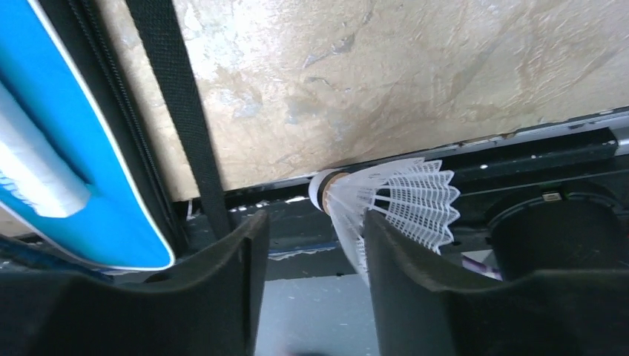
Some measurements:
[INFO] depth reading for point (289, 88): 6.0 inches.
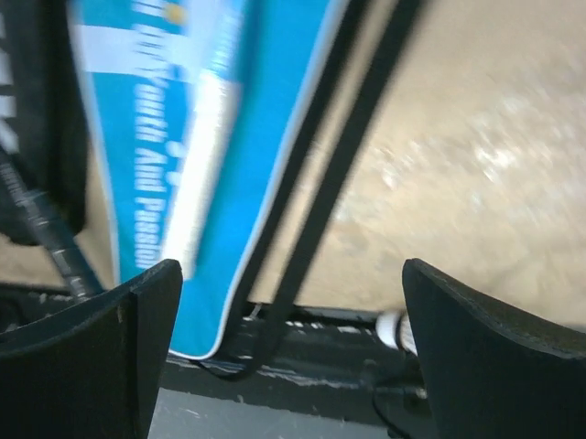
[INFO] depth reading for point (51, 114): 11.7 inches.
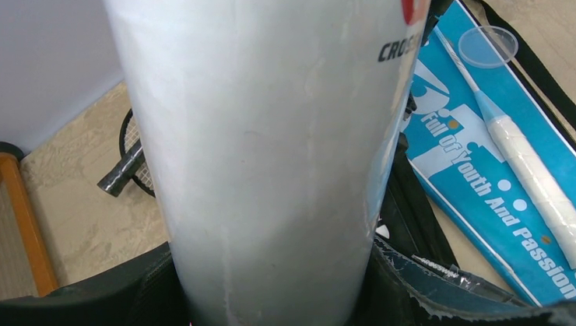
[INFO] depth reading for point (107, 316): 2.6 inches.
